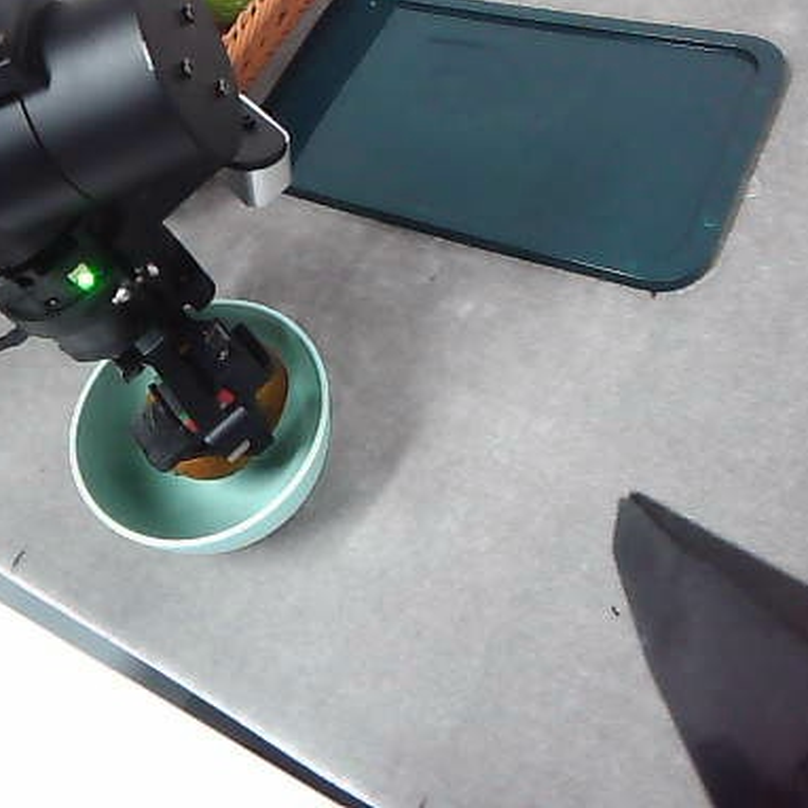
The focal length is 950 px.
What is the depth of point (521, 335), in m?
0.45
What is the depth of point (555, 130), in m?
0.51
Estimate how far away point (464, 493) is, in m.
0.42
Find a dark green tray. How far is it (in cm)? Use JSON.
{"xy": [536, 132], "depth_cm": 51.3}
